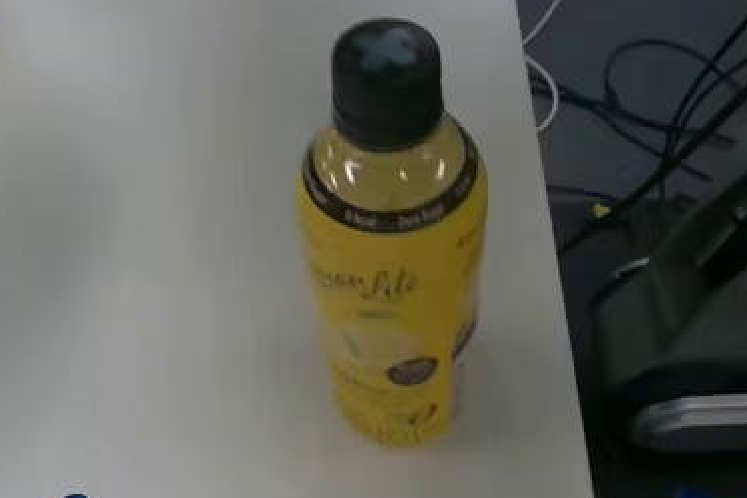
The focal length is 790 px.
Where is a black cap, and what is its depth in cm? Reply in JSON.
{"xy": [380, 83], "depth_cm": 20.5}
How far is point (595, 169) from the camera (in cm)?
141.3
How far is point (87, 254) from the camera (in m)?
0.44
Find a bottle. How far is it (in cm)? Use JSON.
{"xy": [392, 213], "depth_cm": 23.2}
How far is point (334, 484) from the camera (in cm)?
36.1
